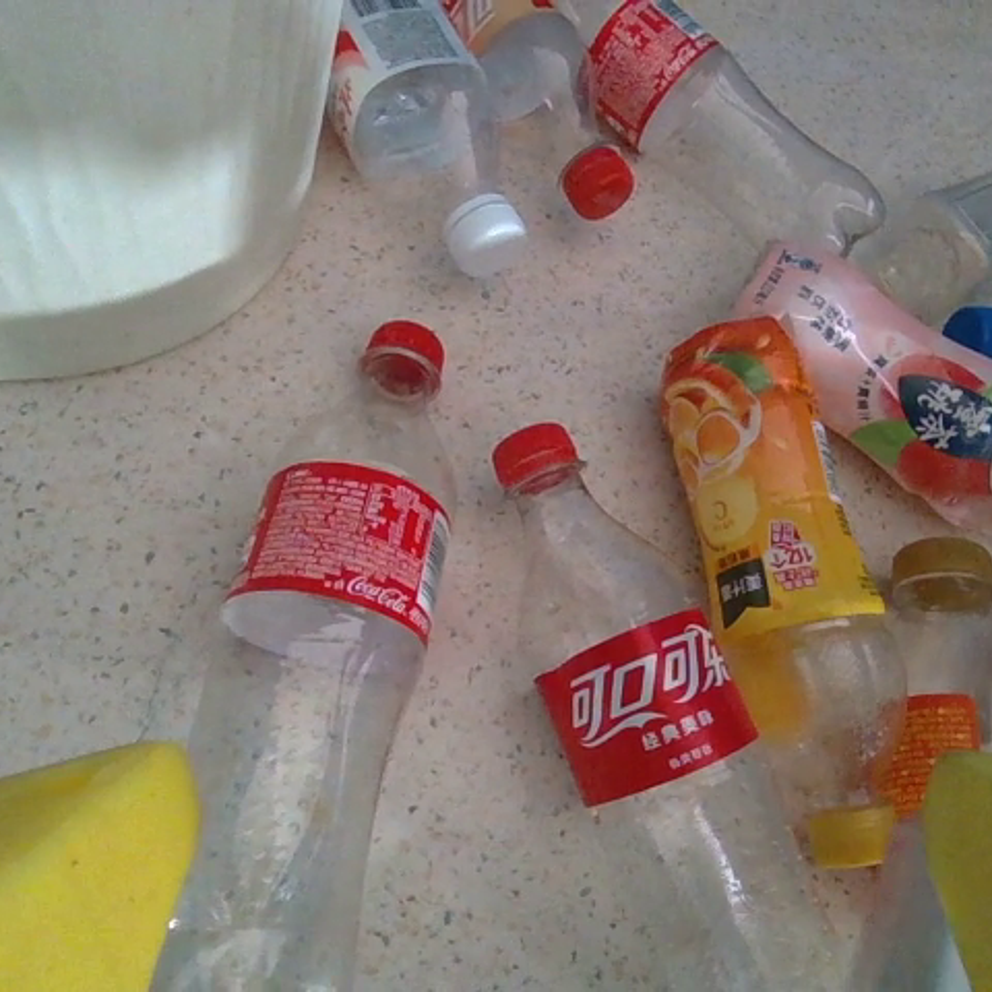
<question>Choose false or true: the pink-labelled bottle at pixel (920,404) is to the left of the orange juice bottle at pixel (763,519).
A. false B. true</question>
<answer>A. false</answer>
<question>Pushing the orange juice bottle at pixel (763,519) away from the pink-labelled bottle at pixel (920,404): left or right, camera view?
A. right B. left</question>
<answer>B. left</answer>
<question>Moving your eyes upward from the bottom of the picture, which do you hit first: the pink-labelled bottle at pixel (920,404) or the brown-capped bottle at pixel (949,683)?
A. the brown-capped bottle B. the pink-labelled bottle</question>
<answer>A. the brown-capped bottle</answer>
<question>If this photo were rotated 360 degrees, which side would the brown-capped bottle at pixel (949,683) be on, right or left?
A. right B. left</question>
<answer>A. right</answer>
